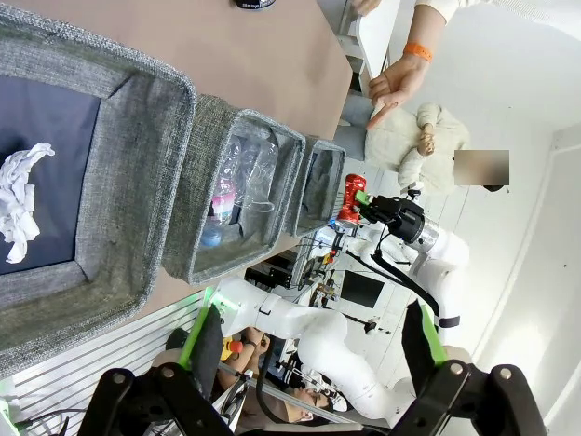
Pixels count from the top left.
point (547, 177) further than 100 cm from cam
Yes.
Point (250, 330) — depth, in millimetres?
1080 mm.
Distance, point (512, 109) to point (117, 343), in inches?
155.8 in.
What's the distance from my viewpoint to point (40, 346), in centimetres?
19.0 cm.
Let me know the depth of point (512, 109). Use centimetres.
300.6 cm.
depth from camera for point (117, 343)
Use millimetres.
597 mm.
